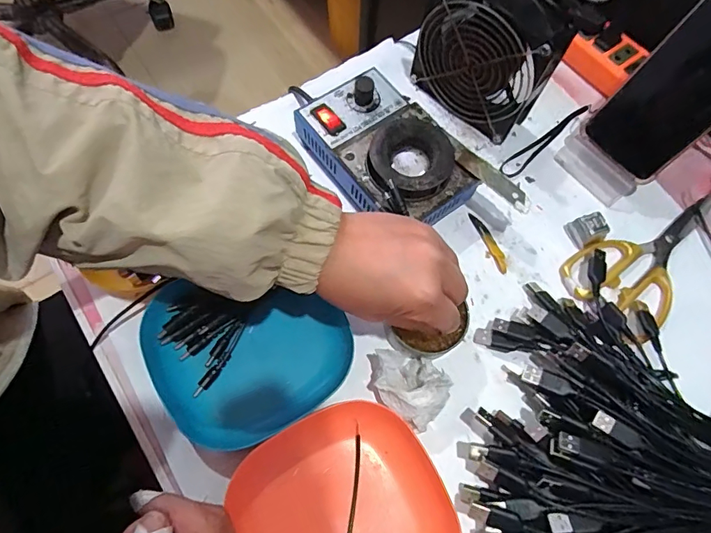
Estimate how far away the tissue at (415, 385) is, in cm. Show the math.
Edge pixels: (367, 354), (440, 412)
Real size ≈ 6.9 cm
Size in pixels = sqrt((440 - 367)^2 + (412 - 354)^2) = 93 px
Focal length ≈ 460 px
Distance = focal length * real size / size in pixels = 460 * 6.9 / 93 = 34.1 cm
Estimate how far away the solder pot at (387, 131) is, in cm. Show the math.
Edge pixels: (332, 89), (443, 218)
Real size ≈ 15.0 cm
Size in pixels = sqrt((443 - 332)^2 + (218 - 89)^2) = 170 px
Distance = focal length * real size / size in pixels = 460 * 15.0 / 170 = 40.6 cm
